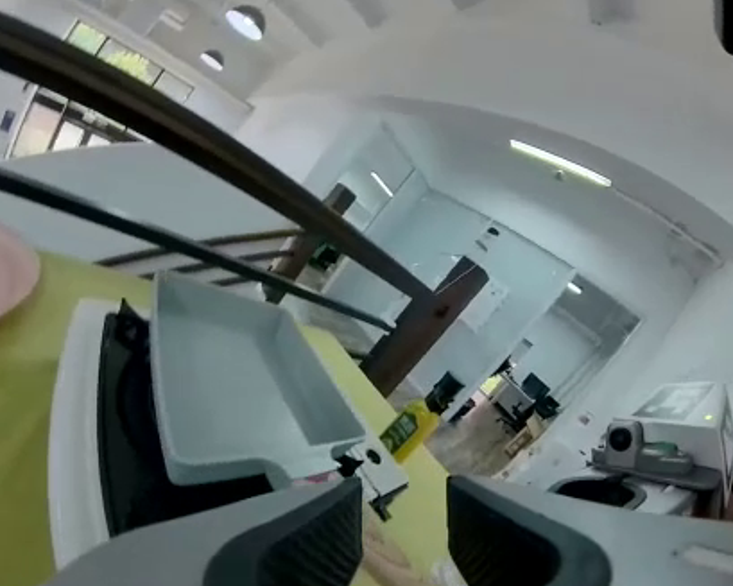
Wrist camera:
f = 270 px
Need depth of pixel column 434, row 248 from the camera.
~12.3 ft
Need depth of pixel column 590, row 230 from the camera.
~8.5 ft
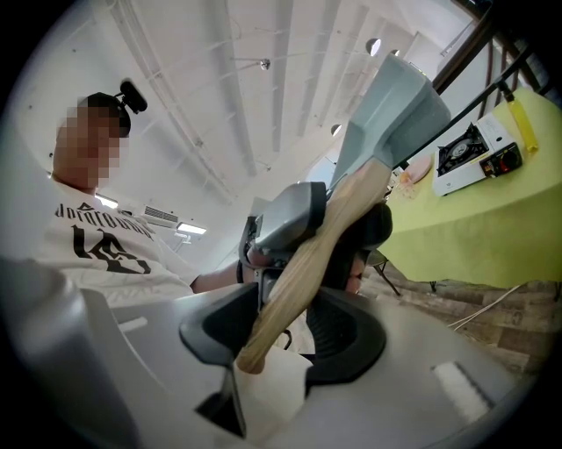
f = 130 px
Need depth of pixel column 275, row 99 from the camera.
~9.8 ft
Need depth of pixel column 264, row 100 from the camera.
~9.0 ft
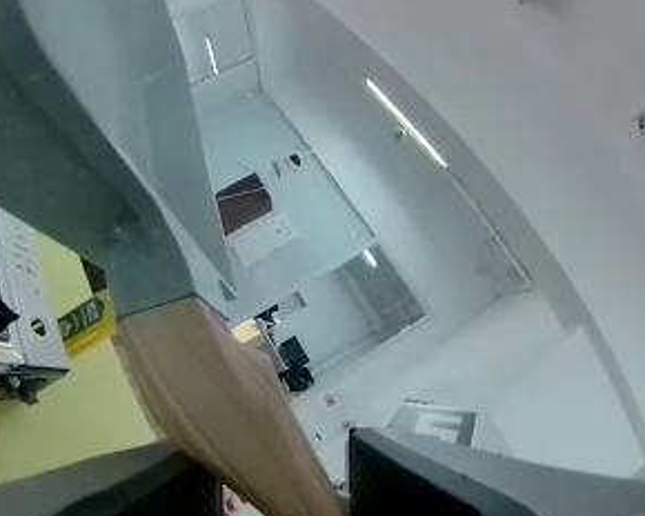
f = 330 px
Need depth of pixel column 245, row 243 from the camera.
~11.1 ft
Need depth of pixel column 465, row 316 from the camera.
~10.7 ft
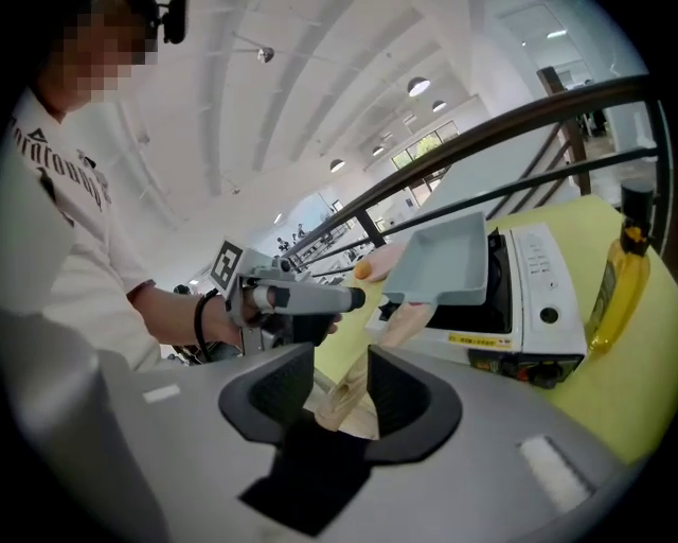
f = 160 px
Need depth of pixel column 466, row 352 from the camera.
~0.5 ft
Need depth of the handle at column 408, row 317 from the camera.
~0.6 ft
